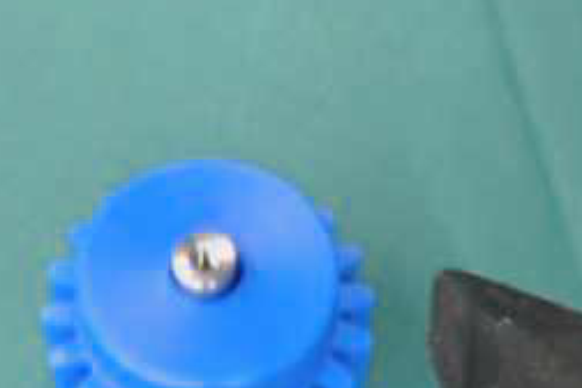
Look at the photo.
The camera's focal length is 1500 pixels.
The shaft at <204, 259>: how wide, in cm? 1.2 centimetres.
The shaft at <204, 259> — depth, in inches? 11.0 inches.
